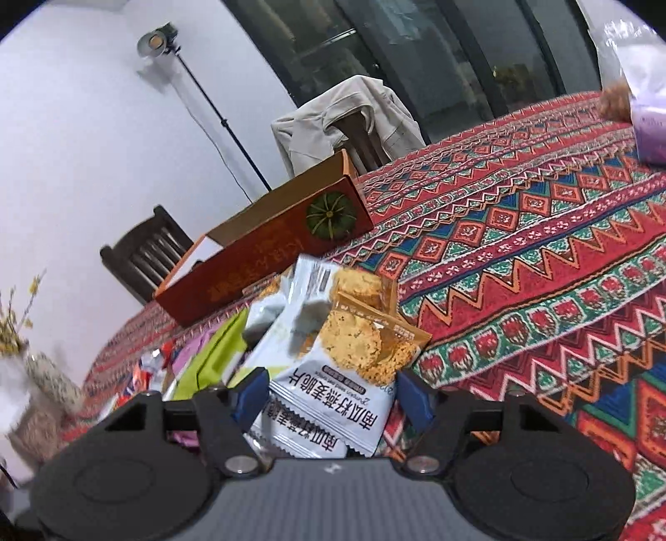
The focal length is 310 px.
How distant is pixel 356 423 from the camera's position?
0.147 metres

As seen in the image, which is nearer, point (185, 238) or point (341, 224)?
point (341, 224)

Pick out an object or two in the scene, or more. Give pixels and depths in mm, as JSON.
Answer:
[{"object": "white cracker packet", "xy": [337, 395], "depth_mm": 153}]

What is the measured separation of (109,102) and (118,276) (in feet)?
2.996

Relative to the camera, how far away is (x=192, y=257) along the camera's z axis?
0.521m

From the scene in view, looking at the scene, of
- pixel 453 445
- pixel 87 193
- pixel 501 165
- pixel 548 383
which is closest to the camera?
pixel 453 445

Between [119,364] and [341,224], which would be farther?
[119,364]

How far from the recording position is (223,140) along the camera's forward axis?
1.549m

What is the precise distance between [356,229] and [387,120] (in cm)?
91.1

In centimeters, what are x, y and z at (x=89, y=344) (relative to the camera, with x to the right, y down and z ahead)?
(-69.0, 12.2, 66.2)

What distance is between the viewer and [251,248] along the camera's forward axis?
1.179ft

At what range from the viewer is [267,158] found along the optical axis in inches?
65.13

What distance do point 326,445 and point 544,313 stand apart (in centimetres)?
13.8

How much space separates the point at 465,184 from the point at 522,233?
0.139 metres

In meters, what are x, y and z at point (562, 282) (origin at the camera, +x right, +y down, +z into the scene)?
(0.139, -0.011, 0.152)

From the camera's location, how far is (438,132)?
1.684 m

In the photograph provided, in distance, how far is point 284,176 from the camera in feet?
5.652

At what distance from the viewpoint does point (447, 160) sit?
40.7 centimetres
